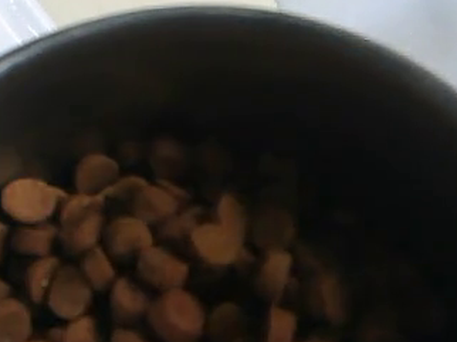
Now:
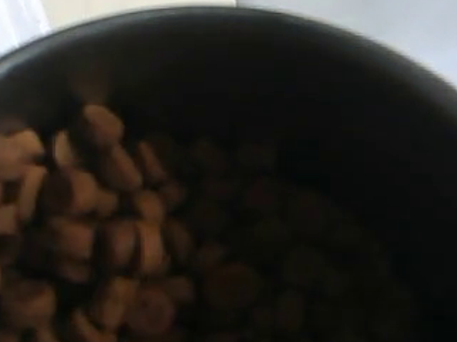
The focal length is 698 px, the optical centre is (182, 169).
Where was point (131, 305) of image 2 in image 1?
moved
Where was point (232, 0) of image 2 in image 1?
out of view
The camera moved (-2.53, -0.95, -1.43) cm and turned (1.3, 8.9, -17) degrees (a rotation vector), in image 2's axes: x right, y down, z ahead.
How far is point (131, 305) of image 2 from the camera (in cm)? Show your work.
Same point in image 1: it moved, so can't triangulate
Estimated depth ≈ 9.8 cm
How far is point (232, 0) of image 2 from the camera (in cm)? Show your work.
Same point in image 1: out of view, so can't triangulate
Estimated depth ≈ 56.5 cm
